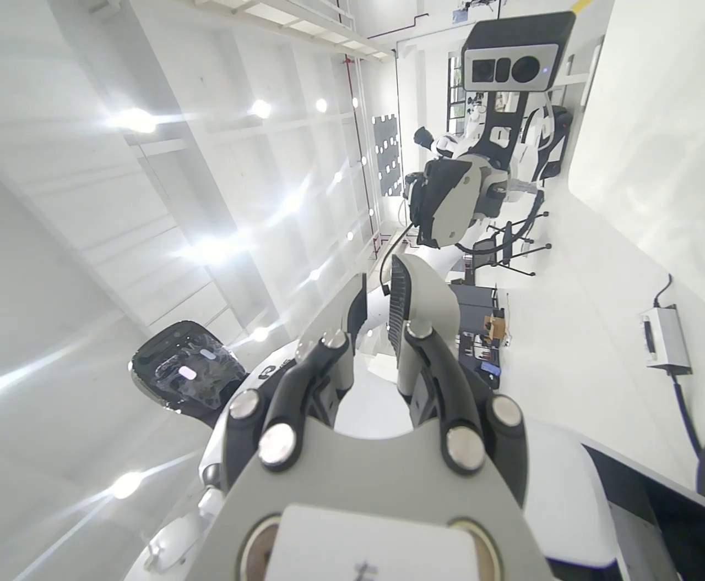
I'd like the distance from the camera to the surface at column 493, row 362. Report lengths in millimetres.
4815 millimetres
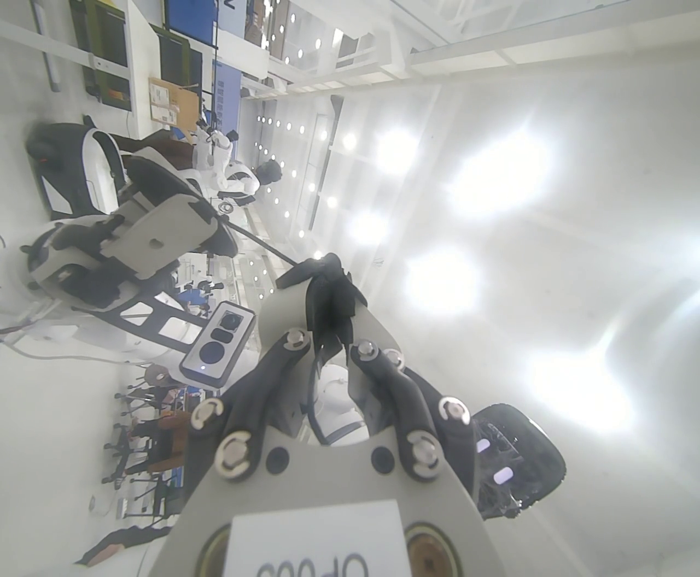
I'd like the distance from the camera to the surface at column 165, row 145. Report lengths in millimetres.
2070 millimetres
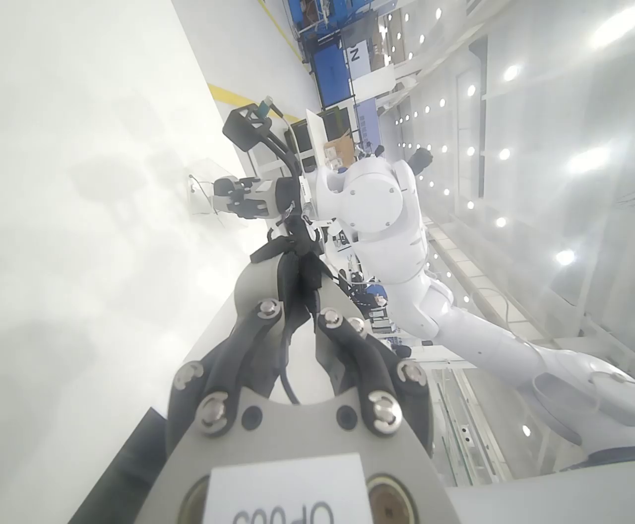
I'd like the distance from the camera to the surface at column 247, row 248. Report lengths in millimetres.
471 millimetres
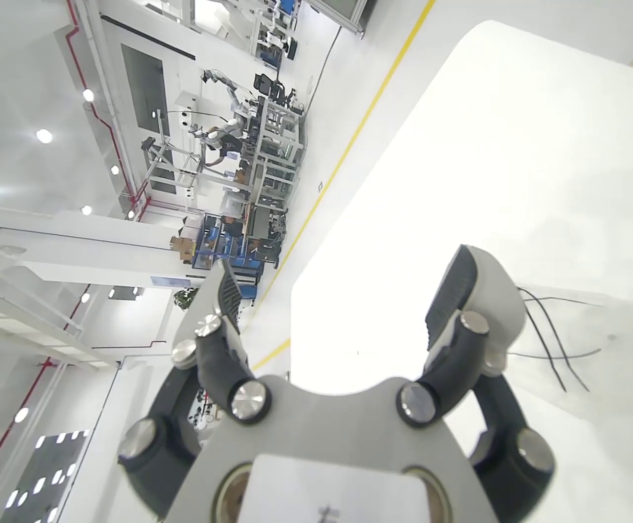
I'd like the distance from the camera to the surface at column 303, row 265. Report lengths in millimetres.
2952 millimetres
